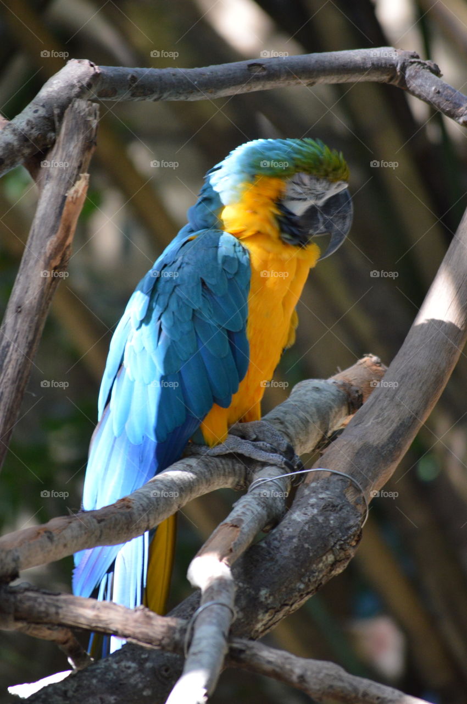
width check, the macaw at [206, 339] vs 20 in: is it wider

no

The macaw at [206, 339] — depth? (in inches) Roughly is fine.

41

